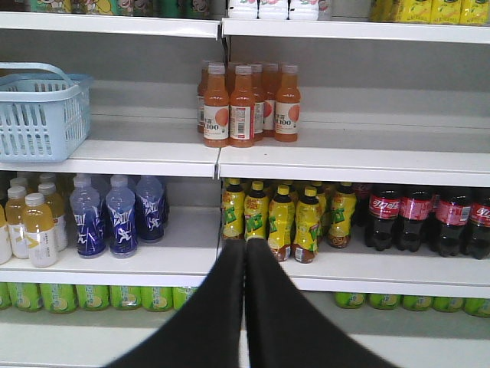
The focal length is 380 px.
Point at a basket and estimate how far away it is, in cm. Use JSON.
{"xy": [44, 107], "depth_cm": 74.8}
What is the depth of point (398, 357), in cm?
104.5
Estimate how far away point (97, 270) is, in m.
0.958
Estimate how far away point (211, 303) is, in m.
0.080
